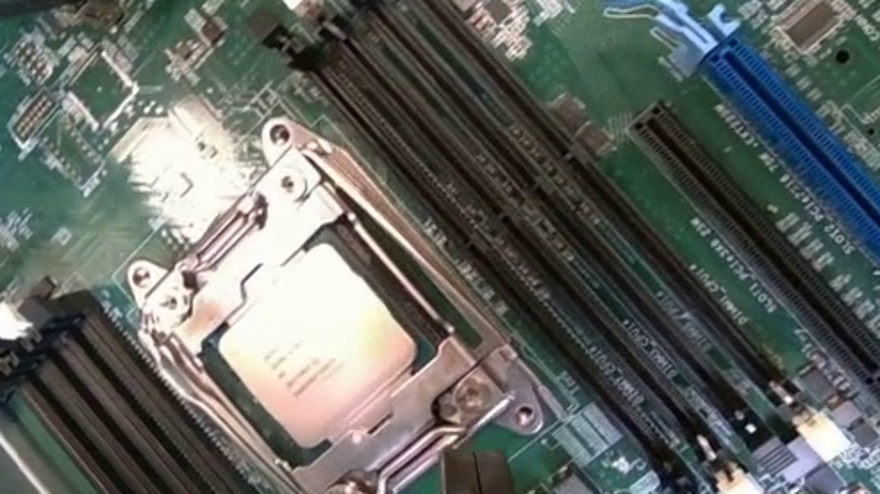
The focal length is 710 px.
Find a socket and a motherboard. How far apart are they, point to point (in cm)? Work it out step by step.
Socket: pixel (329, 354), depth ≈ 17.7 cm
Motherboard: pixel (632, 59), depth ≈ 16.1 cm
Difference in the image plane ≈ 10.0 cm
Depth difference = 17.7 − 16.1 = 1.6 cm
Straight-line distance = √(difference in the image plane² + depth difference²) = √(10.0² + 1.6²) = 10.1 cm
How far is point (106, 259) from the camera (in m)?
0.196
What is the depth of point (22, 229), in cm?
20.1
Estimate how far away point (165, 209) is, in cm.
19.0
